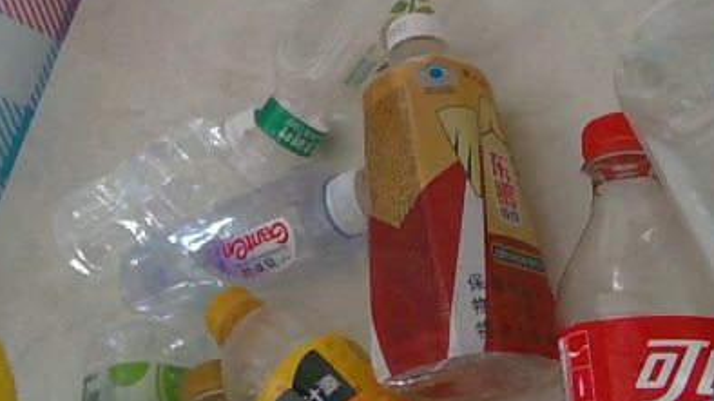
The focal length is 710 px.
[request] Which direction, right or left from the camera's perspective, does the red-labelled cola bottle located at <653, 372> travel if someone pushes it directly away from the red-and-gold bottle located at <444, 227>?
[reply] right
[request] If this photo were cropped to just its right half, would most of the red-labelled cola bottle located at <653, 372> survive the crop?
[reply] yes
